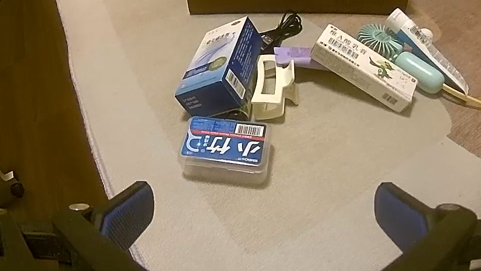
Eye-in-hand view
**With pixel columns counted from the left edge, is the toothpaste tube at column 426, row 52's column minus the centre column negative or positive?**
Positive

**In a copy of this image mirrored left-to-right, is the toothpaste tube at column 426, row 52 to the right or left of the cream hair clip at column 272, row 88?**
Left

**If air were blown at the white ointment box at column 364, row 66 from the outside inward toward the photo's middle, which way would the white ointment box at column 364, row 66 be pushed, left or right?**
Left

